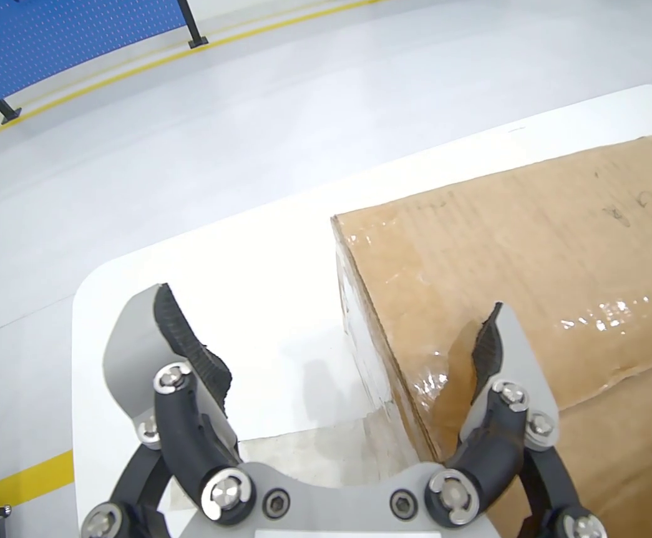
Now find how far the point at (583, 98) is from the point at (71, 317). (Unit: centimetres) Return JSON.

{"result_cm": 264}

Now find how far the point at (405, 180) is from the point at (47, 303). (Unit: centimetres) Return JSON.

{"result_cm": 142}

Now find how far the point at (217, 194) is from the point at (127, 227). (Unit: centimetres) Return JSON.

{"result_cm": 41}

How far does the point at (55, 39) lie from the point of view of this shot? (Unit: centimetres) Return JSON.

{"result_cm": 192}

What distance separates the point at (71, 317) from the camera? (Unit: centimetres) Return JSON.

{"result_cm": 109}

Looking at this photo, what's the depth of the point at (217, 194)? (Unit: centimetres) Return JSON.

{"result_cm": 136}

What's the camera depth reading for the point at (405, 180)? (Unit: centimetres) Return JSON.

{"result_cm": 40}

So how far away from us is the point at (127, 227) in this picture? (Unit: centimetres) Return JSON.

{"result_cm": 131}

